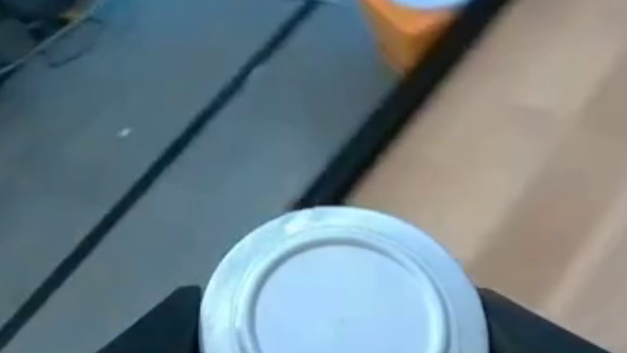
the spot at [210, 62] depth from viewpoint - 2.2 metres
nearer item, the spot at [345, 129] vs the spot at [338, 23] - the spot at [345, 129]
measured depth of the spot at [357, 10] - 2.1 metres
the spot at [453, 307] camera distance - 0.1 metres
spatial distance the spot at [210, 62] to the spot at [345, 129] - 0.7 metres
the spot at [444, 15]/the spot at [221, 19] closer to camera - the spot at [444, 15]
